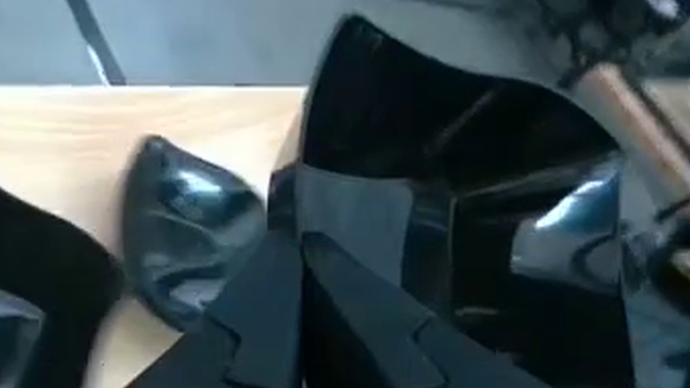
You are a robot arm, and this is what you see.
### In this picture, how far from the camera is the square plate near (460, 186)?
~15.1 centimetres

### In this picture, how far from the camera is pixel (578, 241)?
~14.8 centimetres

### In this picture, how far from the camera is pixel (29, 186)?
~26.4 centimetres

